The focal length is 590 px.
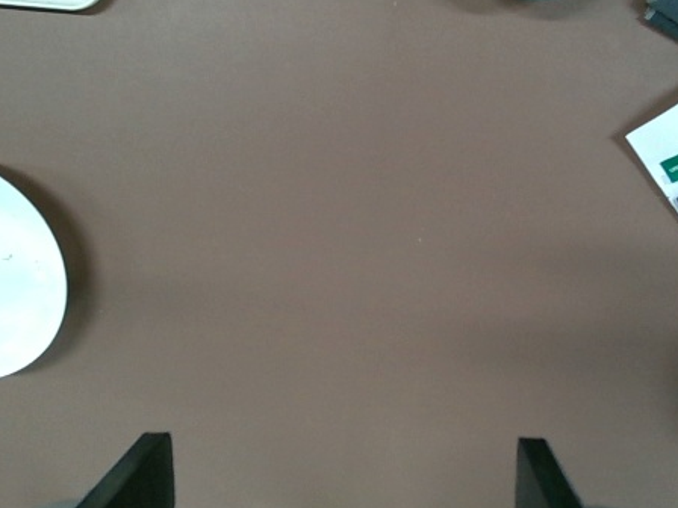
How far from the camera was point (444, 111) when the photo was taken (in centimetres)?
52.2

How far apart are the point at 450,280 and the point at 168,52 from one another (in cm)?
33.6

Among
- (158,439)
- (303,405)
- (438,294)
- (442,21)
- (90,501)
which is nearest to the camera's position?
(90,501)

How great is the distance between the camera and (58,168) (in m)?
0.580

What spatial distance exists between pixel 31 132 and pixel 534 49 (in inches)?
18.64

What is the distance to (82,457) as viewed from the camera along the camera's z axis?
2.180 ft

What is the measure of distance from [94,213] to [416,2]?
0.365 metres

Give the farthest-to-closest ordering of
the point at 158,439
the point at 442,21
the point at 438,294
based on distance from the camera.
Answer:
the point at 438,294
the point at 442,21
the point at 158,439

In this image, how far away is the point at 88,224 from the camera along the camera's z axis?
592 mm

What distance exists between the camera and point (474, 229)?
1.797ft

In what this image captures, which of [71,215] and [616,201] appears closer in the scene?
[616,201]

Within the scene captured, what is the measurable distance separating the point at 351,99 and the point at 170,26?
0.573ft

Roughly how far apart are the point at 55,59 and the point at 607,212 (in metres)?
0.530

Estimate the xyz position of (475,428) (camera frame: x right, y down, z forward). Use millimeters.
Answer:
(143, 182, 603)

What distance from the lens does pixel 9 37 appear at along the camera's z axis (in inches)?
21.71

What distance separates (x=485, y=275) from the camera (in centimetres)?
55.9

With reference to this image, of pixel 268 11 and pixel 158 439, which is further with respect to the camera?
pixel 268 11

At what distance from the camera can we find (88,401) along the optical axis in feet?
2.117

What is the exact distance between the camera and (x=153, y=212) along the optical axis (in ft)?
1.904

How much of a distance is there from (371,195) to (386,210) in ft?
0.066

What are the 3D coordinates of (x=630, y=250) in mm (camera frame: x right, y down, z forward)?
(277, -3, 535)

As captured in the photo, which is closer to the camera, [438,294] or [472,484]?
[438,294]

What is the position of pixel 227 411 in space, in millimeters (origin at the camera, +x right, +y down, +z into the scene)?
(-115, 166, 630)
